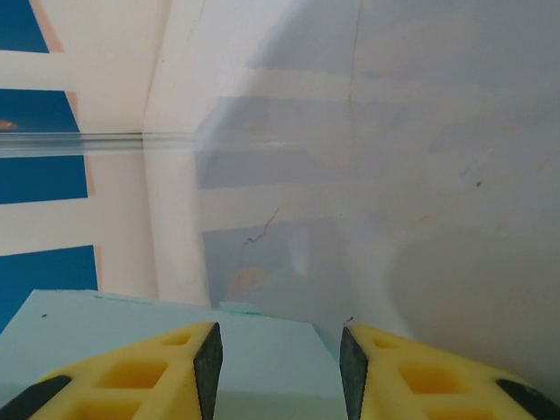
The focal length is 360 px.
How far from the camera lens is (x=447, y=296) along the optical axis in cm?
8.2

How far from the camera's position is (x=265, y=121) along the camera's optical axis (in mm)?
167

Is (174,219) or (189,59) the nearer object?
(189,59)

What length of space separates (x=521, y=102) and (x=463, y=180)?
18 mm

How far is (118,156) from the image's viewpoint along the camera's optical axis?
0.829 m

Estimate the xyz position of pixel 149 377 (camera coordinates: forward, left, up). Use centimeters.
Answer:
(7.1, 2.7, -3.4)

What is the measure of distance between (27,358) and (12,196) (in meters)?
0.798

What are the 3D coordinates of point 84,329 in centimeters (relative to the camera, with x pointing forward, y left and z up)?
(13.3, 7.5, -4.6)

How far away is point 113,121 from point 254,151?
2.114 feet

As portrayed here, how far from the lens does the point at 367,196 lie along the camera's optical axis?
0.105 meters

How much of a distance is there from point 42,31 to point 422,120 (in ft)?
1.499

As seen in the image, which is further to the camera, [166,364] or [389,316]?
[389,316]

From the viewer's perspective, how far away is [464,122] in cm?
7.4

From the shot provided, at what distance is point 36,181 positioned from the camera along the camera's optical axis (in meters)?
0.760

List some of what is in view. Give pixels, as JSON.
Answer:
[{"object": "flat blue panel", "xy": [124, 316]}]

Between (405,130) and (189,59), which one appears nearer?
(405,130)

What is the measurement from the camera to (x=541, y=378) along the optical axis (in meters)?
0.065

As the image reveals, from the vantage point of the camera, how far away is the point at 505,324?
0.070 meters
